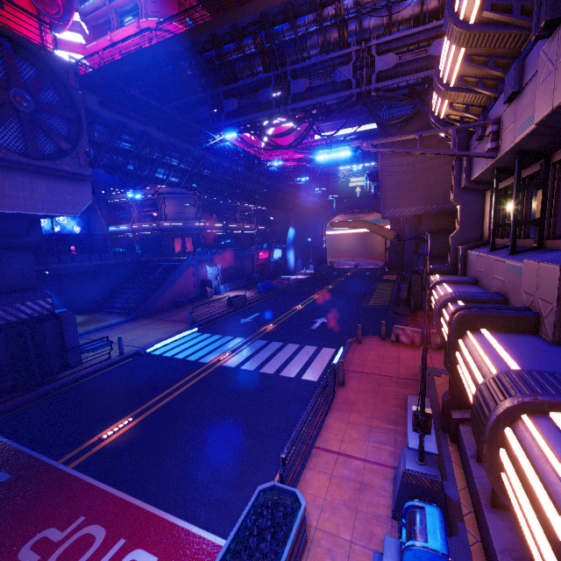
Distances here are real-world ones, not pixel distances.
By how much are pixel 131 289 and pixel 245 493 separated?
24.8 metres

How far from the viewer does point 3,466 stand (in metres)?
7.90

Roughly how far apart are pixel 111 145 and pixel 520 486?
62.2ft

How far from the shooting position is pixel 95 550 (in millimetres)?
5602

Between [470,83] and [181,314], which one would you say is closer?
[470,83]

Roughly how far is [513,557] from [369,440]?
12.6ft

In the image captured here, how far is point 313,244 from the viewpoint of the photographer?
54906 millimetres

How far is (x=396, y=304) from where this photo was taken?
23609 mm

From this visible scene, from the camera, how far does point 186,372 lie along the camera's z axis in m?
13.3

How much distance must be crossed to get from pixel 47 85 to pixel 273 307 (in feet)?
65.2

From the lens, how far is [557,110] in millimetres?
2768

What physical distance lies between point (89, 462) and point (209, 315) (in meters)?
15.3

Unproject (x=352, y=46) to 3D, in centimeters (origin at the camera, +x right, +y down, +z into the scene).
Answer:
(405, -1313, 1571)

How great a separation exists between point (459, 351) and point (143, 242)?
42431 millimetres

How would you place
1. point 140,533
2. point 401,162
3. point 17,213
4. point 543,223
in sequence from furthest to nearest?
point 401,162, point 17,213, point 140,533, point 543,223

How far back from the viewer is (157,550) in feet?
18.2

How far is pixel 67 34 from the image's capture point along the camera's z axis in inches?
1436

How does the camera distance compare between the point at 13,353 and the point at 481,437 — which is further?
the point at 13,353

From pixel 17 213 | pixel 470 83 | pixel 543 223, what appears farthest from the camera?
pixel 17 213

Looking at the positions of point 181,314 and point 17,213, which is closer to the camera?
point 17,213

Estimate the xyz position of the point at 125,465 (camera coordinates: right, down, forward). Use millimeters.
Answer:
(-4294, 5121, 7785)

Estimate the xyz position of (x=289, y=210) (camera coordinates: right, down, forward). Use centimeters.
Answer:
(132, -1002, 4034)

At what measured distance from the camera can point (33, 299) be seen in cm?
1275
